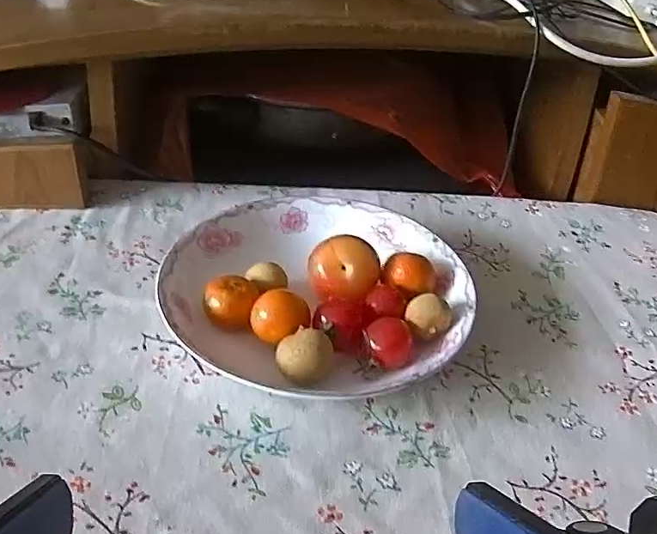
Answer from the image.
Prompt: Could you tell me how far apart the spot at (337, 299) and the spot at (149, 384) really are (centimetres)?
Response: ~11.4 centimetres.

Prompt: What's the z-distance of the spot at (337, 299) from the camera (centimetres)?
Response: ~35.7 centimetres.

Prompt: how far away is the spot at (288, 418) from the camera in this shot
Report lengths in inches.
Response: ~12.9 inches.

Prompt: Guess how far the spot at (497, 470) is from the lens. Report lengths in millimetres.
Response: ~309 millimetres.

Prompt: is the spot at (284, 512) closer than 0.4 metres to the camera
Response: Yes.

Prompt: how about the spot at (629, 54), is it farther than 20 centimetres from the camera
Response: Yes.

